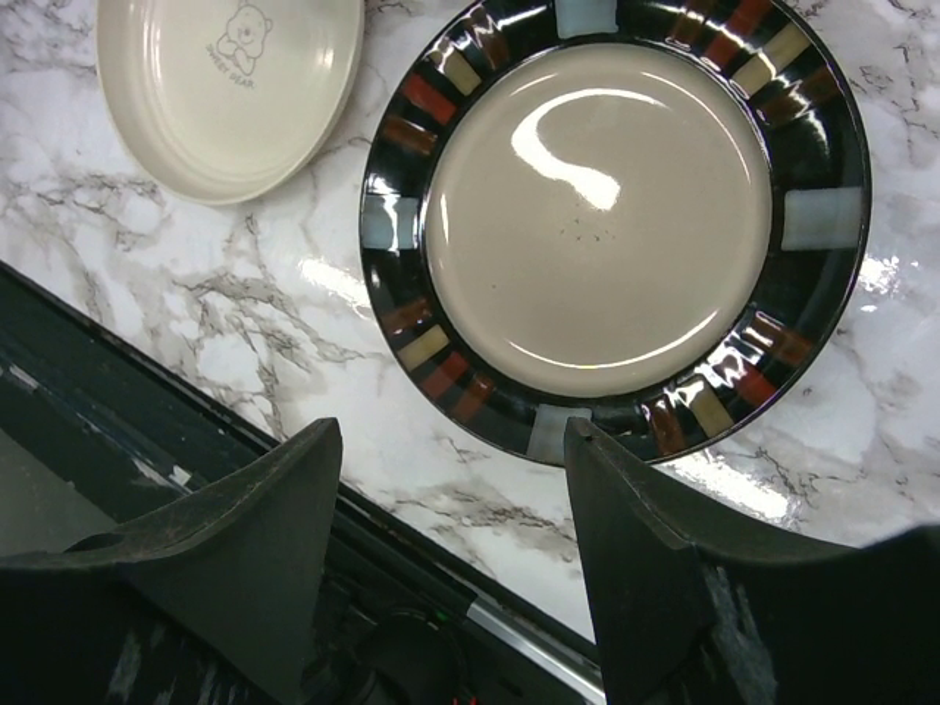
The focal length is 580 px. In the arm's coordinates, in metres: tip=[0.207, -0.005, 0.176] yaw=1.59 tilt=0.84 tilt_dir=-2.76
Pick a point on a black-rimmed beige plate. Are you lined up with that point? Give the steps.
Black-rimmed beige plate: pixel (619, 191)
Spot straight below the gripper: (567, 369)
Offset right in the picture ~ 0.023 m
Offset up in the picture ~ 0.082 m
Picture right, in the arm's axes = (cos(yaw), sin(yaw)) = (cos(1.59), sin(1.59)) = (-0.019, 1.000)
Picture up, in the arm's axes = (-sin(yaw), cos(yaw)) = (-1.000, -0.019)
Move = offset right * picture right + offset up * picture up = 0.023 * (-0.019, 1.000) + 0.082 * (-1.000, -0.019) = (-0.082, 0.021) m
Target = tip + move = (0.207, -0.005) + (-0.082, 0.021) = (0.125, 0.016) m
Length of the move = sqrt((-0.082)**2 + 0.021**2) = 0.085 m
Lined up (within 0.02 m)? 0.085 >= 0.02, so no
